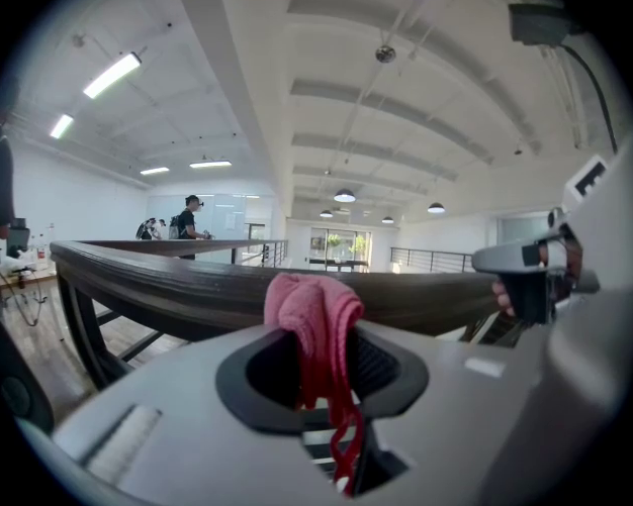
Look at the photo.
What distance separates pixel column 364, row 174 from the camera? 4.80 meters
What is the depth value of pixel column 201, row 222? 4.03 meters
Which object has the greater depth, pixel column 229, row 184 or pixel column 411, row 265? pixel column 411, row 265
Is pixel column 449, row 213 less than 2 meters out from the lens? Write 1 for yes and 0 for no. 0
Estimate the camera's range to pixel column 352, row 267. 7.64 meters
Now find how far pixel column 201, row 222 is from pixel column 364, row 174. 5.65 meters
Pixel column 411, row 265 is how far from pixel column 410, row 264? 0.07 meters
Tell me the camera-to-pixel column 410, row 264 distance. 6.35 meters
